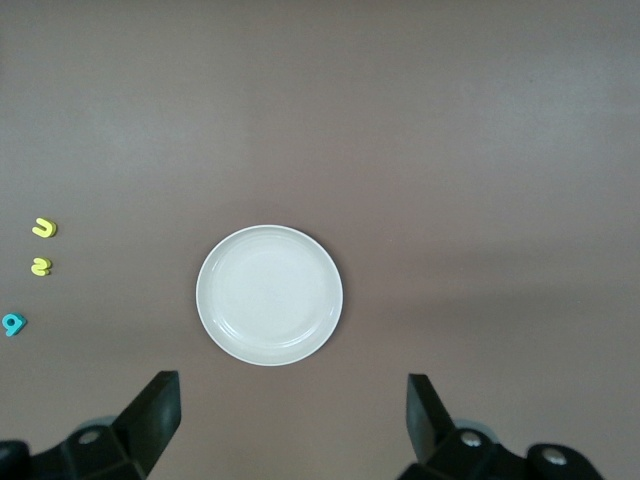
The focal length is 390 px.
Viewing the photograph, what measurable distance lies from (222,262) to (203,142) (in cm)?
16.3

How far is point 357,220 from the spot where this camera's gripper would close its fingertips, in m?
0.383

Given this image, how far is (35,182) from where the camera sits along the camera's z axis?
52.3cm

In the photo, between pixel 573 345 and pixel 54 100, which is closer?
pixel 54 100

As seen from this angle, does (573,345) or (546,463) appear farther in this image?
(573,345)

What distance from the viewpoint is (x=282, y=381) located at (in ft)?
1.858

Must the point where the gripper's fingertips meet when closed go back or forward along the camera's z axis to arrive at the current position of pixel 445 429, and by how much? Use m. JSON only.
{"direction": "back", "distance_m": 0.051}

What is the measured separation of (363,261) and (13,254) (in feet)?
1.611

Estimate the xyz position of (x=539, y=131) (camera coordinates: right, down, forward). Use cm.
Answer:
(29.0, -14.7, 51.4)

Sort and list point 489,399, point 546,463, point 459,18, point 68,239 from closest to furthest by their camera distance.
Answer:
point 546,463 → point 459,18 → point 68,239 → point 489,399

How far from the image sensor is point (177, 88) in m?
0.505

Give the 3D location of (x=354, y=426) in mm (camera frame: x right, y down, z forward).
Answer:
(48, 277, 577)

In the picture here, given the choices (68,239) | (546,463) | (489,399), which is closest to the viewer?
(546,463)

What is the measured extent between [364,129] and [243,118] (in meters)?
0.161

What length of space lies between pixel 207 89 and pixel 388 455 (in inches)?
23.09

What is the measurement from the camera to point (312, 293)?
1.772 ft

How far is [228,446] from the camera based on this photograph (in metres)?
0.582

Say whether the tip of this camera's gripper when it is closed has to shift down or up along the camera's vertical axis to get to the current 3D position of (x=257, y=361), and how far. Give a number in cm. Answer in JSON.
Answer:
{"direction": "down", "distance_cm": 11.0}

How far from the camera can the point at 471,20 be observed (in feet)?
1.618

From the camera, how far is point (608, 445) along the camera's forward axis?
0.577m

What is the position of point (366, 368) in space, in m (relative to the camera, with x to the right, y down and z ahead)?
(0.064, 0.185, 0.563)

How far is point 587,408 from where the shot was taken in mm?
570

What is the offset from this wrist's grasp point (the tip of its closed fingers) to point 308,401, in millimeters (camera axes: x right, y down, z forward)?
(-10, 177, 407)

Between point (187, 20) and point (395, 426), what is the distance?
63.4cm

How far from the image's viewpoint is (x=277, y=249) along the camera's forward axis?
0.531m

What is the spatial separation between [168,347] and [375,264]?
32.2 centimetres

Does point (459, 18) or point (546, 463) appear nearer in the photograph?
point (546, 463)
